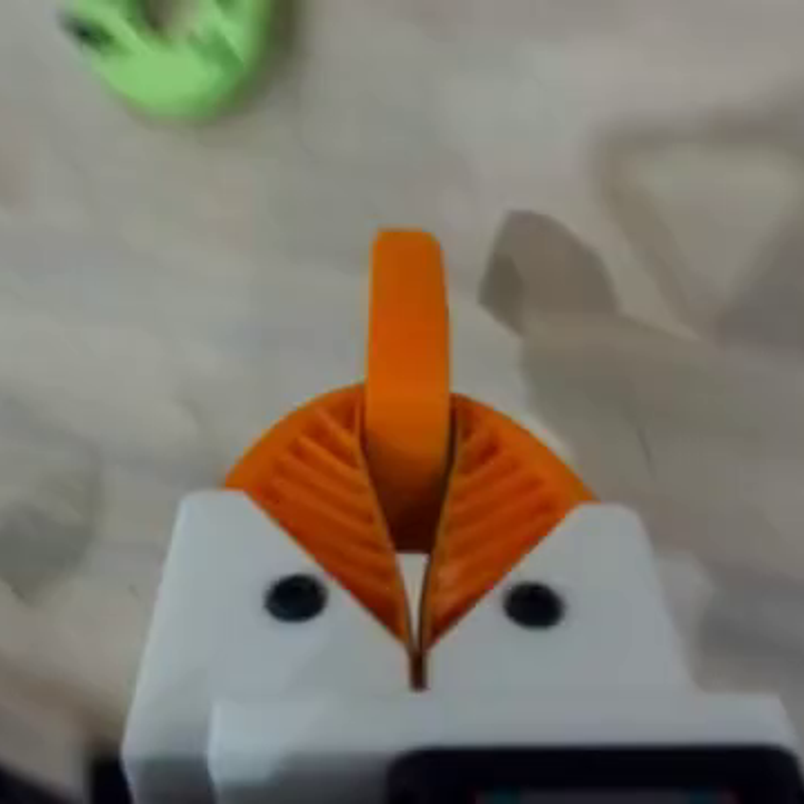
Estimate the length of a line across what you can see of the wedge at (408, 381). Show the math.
Physical size ≈ 1.8 cm
Edge pixels: (365, 381), (447, 381)
Apparent size = 447 - 365 = 82 px
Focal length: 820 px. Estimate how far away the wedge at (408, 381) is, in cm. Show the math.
Depth = focal length × physical size / apparent size = 820 × 1.8 / 82 = 18.0 cm
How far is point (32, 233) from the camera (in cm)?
39.2
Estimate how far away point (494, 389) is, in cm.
33.6
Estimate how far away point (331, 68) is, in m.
0.33
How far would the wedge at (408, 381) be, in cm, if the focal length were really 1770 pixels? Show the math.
Depth = focal length × physical size / apparent size = 1770 × 1.8 / 82 = 38.9 cm
